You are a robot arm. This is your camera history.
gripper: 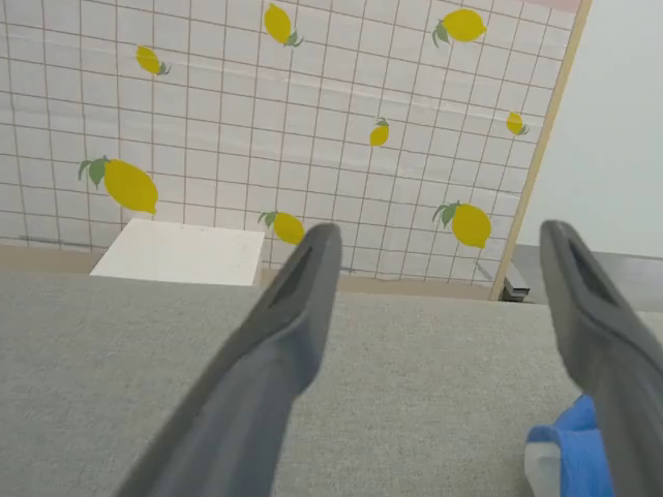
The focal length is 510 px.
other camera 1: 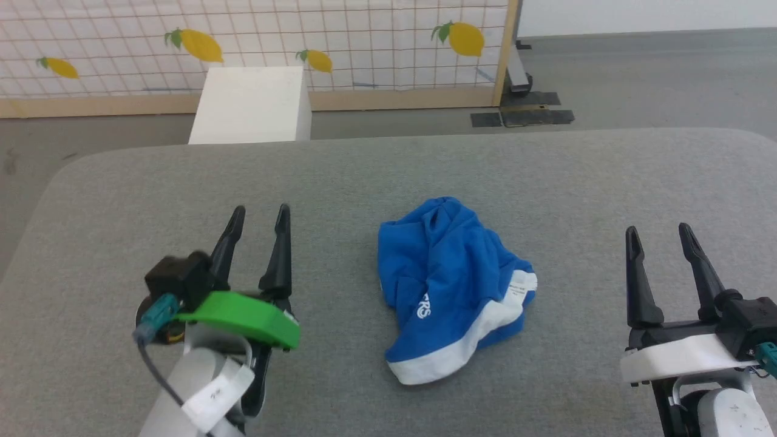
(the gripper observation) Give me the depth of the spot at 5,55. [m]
0.775 m.

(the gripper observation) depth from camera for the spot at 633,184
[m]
1.037 m.

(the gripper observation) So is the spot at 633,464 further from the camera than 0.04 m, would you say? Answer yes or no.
Yes.

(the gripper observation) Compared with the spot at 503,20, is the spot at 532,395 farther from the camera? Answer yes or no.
No.

